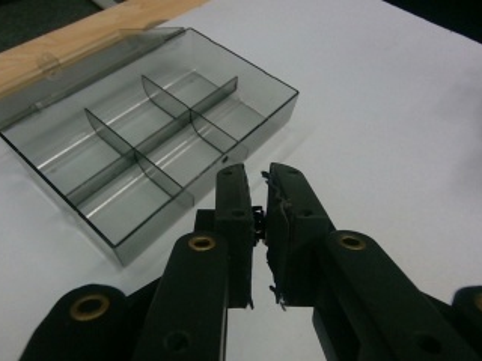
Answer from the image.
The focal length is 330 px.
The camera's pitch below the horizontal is 55°.
